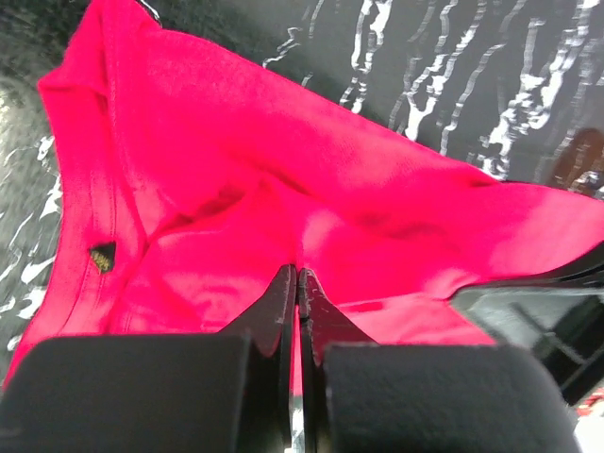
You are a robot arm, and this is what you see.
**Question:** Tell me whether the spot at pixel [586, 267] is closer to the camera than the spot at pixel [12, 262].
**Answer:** no

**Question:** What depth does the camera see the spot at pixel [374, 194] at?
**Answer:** roughly 25.3 cm

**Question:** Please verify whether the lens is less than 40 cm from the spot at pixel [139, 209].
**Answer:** yes

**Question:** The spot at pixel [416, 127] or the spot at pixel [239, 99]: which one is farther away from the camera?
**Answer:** the spot at pixel [416, 127]

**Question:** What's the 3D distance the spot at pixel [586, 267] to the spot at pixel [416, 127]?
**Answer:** roughly 13.9 cm

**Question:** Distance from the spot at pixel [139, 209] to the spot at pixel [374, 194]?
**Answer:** roughly 14.9 cm

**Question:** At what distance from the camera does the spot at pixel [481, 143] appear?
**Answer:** roughly 30.0 cm

